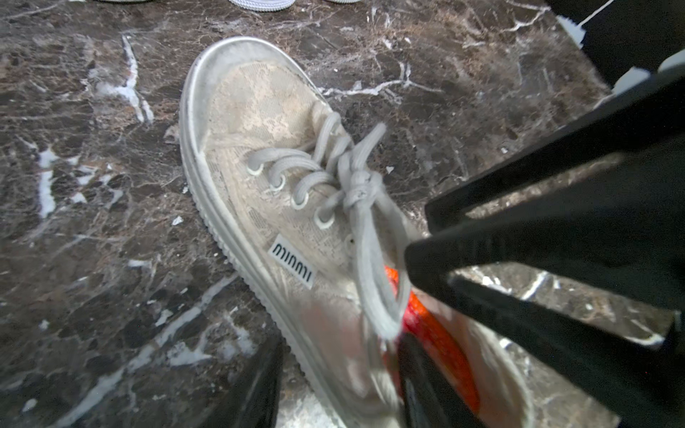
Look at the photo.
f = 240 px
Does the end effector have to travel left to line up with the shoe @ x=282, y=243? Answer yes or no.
Yes.

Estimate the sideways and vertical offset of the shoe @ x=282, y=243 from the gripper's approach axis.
Shift 2.5 cm left and 2.5 cm up.

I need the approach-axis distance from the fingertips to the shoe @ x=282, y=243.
Something like 2.9 cm.

